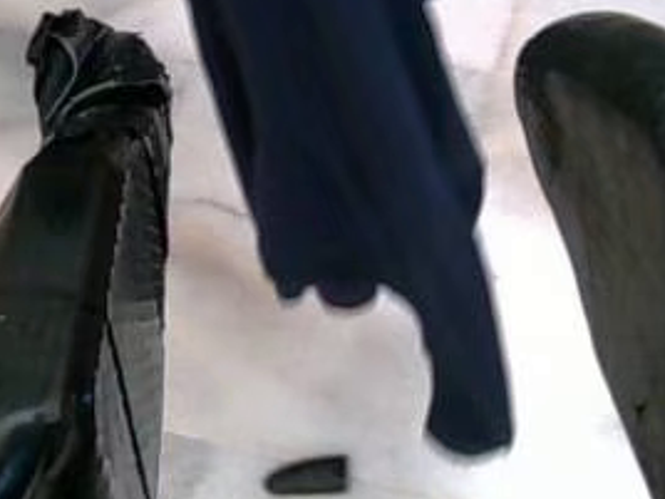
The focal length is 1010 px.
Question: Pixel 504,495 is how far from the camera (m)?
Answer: 0.784 m

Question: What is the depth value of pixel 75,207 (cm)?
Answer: 7.1 cm

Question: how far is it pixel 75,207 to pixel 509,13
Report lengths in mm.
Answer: 912 mm

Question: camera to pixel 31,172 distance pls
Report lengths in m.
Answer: 0.075 m

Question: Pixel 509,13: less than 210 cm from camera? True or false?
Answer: True

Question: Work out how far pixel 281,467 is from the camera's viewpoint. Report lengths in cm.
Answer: 81.1 cm

